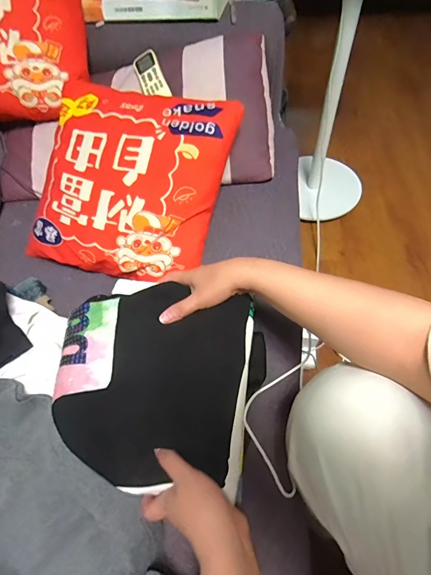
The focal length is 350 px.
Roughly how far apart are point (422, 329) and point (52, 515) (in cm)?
48.0

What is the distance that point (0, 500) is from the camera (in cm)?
46.3

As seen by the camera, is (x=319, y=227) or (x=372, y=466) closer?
(x=372, y=466)

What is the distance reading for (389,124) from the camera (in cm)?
146.3

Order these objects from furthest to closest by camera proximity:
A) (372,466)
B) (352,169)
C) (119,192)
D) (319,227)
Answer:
(352,169) → (319,227) → (119,192) → (372,466)

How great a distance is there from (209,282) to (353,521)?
306 millimetres

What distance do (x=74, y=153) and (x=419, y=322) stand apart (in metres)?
0.603

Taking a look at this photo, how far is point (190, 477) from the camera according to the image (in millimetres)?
367

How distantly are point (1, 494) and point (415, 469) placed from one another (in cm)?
50.8

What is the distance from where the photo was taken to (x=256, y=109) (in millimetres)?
694

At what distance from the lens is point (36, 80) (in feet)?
2.232

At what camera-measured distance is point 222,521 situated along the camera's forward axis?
329mm

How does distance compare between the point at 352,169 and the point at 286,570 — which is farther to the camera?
the point at 352,169

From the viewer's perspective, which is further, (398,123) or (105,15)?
(398,123)

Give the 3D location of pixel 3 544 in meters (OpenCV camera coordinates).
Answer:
(-0.272, 0.329, 0.447)

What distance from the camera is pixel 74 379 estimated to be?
0.437 m

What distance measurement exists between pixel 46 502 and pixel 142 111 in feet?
1.997

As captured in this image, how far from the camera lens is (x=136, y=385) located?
43.5 centimetres

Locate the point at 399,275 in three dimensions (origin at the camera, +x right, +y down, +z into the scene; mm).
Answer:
(594, -39, 1126)

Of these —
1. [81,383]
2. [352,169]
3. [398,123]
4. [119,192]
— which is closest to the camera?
[81,383]

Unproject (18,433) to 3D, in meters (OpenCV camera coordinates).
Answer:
(-0.277, 0.206, 0.493)

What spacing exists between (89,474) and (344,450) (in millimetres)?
277

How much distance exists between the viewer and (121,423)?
399mm
